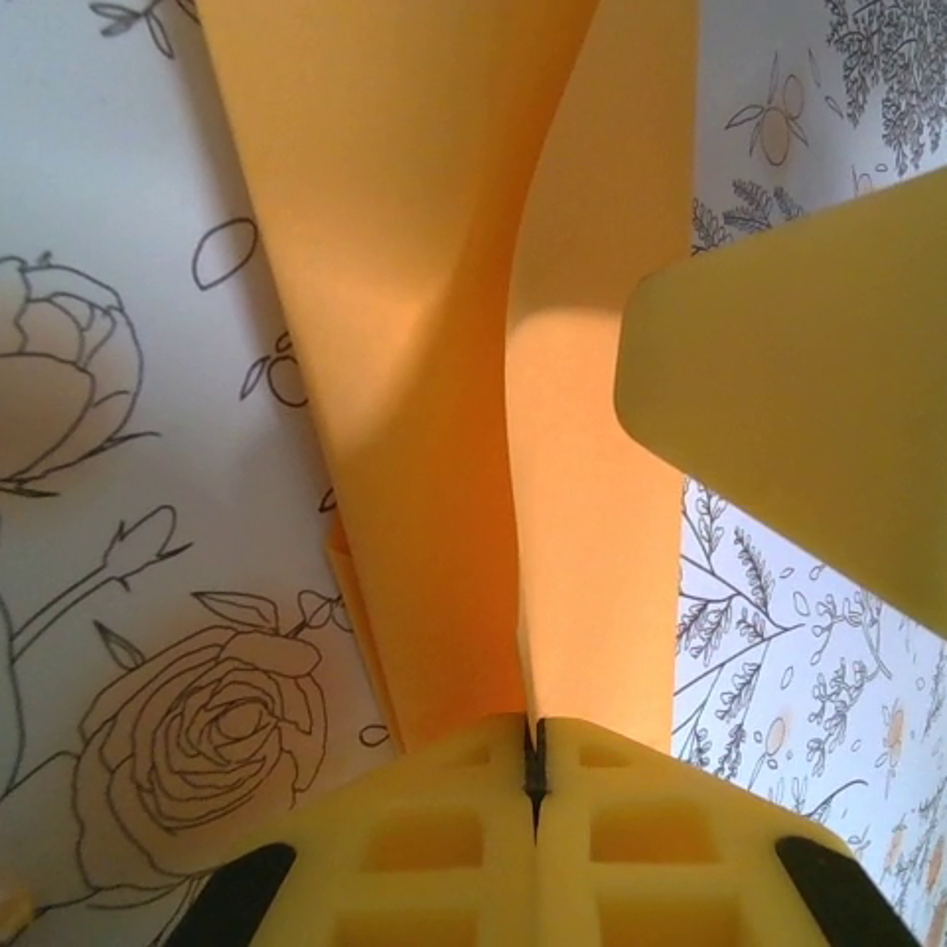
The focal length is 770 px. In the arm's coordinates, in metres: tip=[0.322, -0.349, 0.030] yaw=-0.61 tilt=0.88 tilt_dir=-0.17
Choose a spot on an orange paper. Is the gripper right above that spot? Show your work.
Orange paper: at (435, 336)
Where the gripper would land: (473, 730)
Offset right in the picture ~ -0.007 m
Offset up in the picture ~ 0.051 m
Picture right, in the arm's axes = (cos(yaw), sin(yaw)) = (cos(-0.61), sin(-0.61)) = (0.820, -0.573)
Picture up, in the arm's axes = (-sin(yaw), cos(yaw)) = (0.573, 0.820)
Move = offset right * picture right + offset up * picture up = -0.007 * (0.820, -0.573) + 0.051 * (0.573, 0.820) = (0.023, 0.046) m
New position = tip + move = (0.322, -0.349) + (0.023, 0.046) = (0.345, -0.303) m
Distance to move = sqrt(0.023**2 + 0.046**2) = 0.051 m
Lined up (within 0.02 m)? 0.051 >= 0.02, so no
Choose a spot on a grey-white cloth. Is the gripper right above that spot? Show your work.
Grey-white cloth: at (38, 218)
Where the gripper would land: (473, 730)
Offset right in the picture ~ -0.046 m
Offset up in the picture ~ 0.059 m
Picture right, in the arm's axes = (cos(yaw), sin(yaw)) = (cos(-0.61), sin(-0.61)) = (0.820, -0.573)
Picture up, in the arm's axes = (-sin(yaw), cos(yaw)) = (0.573, 0.820)
Move = offset right * picture right + offset up * picture up = -0.046 * (0.820, -0.573) + 0.059 * (0.573, 0.820) = (-0.004, 0.075) m
New position = tip + move = (0.322, -0.349) + (-0.004, 0.075) = (0.318, -0.274) m
Distance to move = sqrt((-0.004)**2 + 0.075**2) = 0.075 m
Lined up (within 0.02 m)? 0.075 >= 0.02, so no
